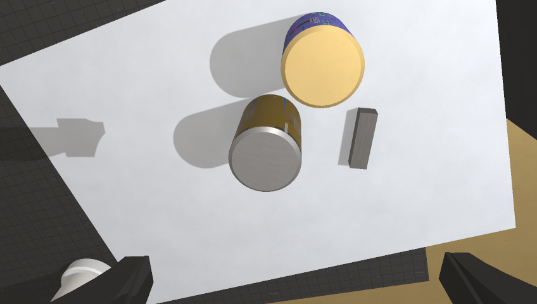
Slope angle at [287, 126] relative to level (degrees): 90°
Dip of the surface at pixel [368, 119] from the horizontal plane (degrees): 0°
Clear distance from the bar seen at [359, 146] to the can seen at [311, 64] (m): 0.053 m
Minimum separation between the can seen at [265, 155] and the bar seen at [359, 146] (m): 0.067 m
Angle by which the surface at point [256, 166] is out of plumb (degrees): 90°
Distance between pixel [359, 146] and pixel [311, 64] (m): 0.166 m
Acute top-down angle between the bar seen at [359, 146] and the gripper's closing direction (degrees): 86°
